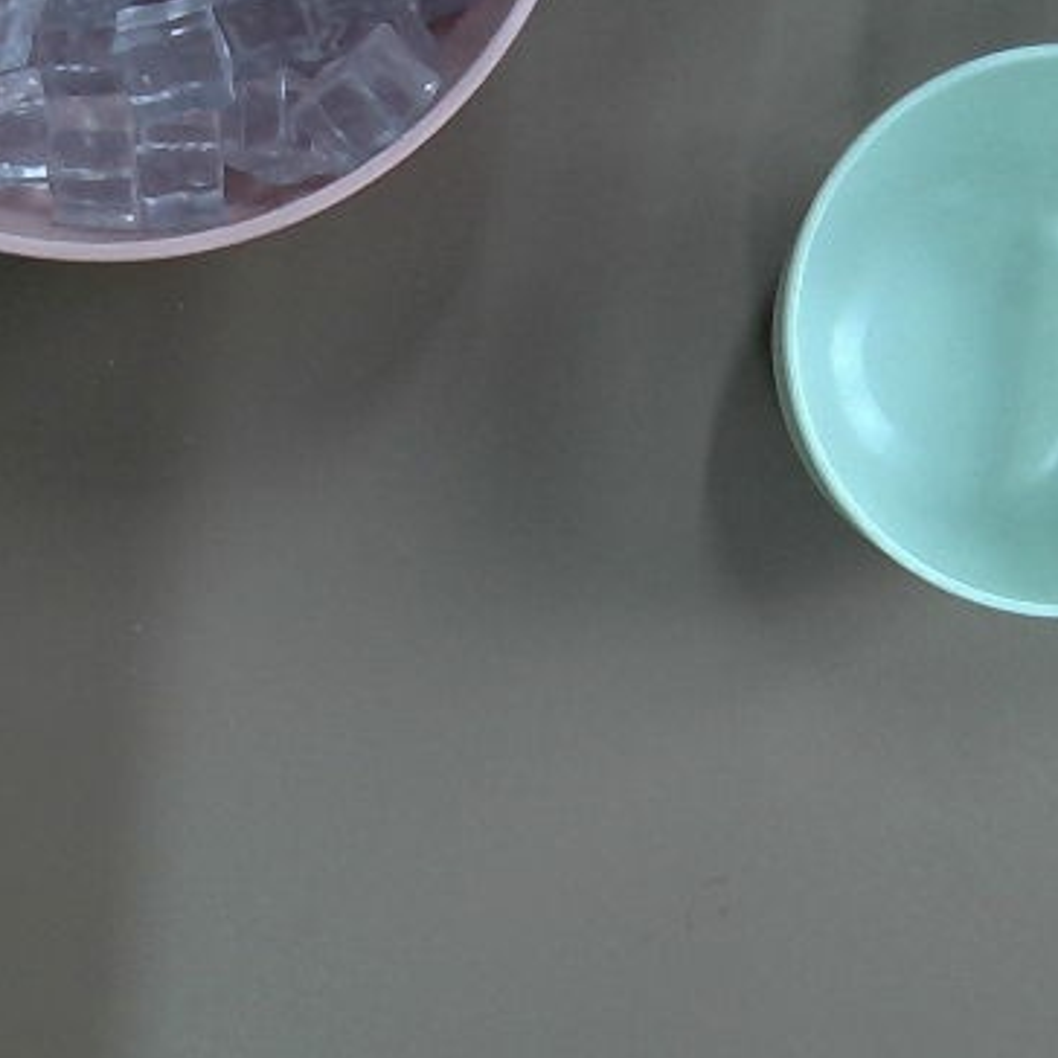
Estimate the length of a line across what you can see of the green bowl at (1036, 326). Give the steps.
Real size ≈ 13.4 cm
Edge pixels: (1036, 47), (1036, 614)
Size in the image = 614 − 47 = 567 px
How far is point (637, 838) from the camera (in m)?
0.37
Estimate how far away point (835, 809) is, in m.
0.37
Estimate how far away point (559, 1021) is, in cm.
36.9
